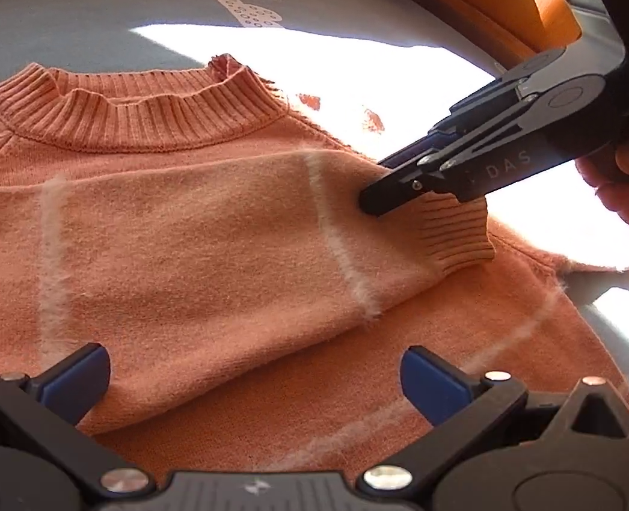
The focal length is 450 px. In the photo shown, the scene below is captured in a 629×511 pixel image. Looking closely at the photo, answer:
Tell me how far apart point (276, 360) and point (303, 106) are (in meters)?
0.22

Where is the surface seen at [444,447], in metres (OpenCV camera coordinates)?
(0.024, 0.034, 0.072)

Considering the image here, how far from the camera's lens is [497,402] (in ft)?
0.28

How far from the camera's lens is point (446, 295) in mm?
253

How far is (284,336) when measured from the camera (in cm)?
18.5

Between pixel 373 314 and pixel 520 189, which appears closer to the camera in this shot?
pixel 373 314

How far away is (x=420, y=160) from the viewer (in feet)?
0.70

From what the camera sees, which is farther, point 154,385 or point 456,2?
point 456,2

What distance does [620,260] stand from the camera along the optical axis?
1.352 feet

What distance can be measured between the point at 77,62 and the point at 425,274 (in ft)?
0.92

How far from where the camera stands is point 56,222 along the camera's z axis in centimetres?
17.5

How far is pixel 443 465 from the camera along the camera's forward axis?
68mm

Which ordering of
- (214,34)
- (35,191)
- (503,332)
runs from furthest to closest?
(214,34)
(503,332)
(35,191)

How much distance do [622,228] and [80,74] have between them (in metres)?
0.62

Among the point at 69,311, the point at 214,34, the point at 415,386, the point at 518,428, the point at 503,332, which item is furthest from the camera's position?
the point at 214,34

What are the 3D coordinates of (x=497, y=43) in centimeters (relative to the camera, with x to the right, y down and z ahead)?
(35.3, -38.7, 72.1)

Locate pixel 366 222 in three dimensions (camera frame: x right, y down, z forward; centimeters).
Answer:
(2.9, -1.8, 24.7)

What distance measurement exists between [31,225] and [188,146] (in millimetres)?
108

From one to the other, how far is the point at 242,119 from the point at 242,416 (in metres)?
0.19

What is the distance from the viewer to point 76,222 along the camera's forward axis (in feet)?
0.59

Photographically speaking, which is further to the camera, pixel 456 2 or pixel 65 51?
pixel 456 2

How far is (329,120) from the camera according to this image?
1.093 ft

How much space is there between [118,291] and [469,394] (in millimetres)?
137
